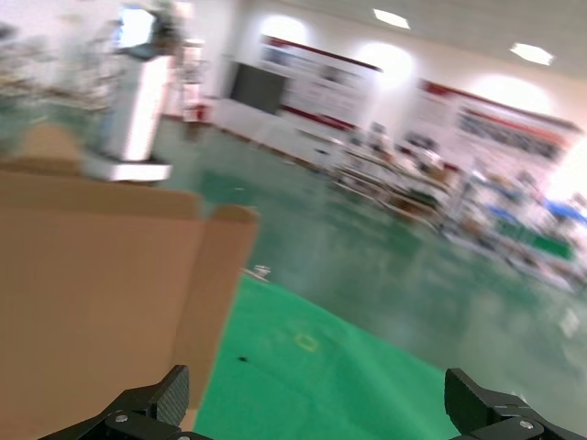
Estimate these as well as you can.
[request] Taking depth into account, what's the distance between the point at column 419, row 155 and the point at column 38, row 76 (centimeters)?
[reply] 493.1
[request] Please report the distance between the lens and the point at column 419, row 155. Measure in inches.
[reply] 190.5
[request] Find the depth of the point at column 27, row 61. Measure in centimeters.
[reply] 424.9
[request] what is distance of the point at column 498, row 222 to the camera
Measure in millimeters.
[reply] 4546
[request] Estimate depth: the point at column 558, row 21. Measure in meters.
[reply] 4.251
